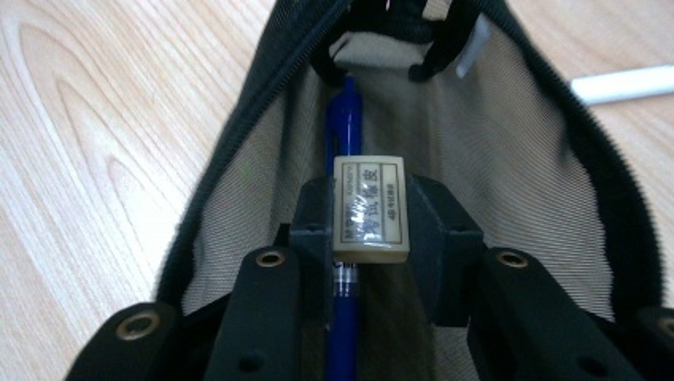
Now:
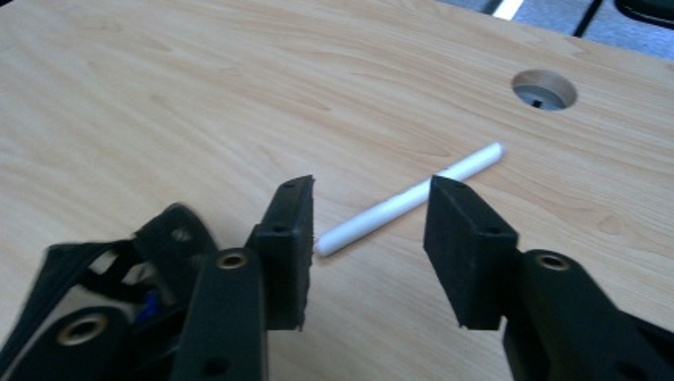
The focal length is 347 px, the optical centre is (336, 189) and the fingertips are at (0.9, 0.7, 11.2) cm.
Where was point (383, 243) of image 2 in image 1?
[636, 119]
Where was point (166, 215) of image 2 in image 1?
out of view
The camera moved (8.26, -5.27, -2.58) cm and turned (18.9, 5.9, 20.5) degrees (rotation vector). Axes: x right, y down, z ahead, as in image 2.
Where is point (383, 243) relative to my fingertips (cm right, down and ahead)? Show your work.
In image 1: (636, 119)
Lens distortion: small
Corrected for the turn = (636, 119) rotated by (-18.9, -5.9, -20.5) degrees = (547, 150)
Shift in x = 547 - 383 = 164 px
Pixels from centre = 547 - 336 = 211 px
Depth = (focal length * move right - pixels from centre * move ahead) / shift = (347 * 8.26 - 211 * (-2.58)) / 164 = (2866.22 - (-544.38)) / 164 = 3410.6 / 164 = 20.8 cm
Right of the camera = (x - centre x) * depth / focal length = (383 - 336) * 20.8 / 347 = 2.8 cm
Down from the camera = (y - centre y) * depth / focal length = (243 - 189) * 20.8 / 347 = 3.2 cm
Offset = (right, down, depth) - fingertips = (2.8, 3.2, 20.8) - (0.9, 0.7, 11.2) = (1.9, 2.5, 9.6) cm
Between the fingers? no
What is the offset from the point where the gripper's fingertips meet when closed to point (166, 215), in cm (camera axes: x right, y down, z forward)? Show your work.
In image 1: out of view, so can't triangulate
Estimated depth ≈ 15.8 cm
Right of the camera = (x - centre x) * depth / focal length = (166 - 336) * 15.8 / 347 = -7.7 cm
Down from the camera = (y - centre y) * depth / focal length = (215 - 189) * 15.8 / 347 = 1.2 cm
Offset = (right, down, depth) - fingertips = (-7.7, 1.2, 15.8) - (0.9, 0.7, 11.2) = (-8.6, 0.5, 4.6) cm
Between the fingers? no
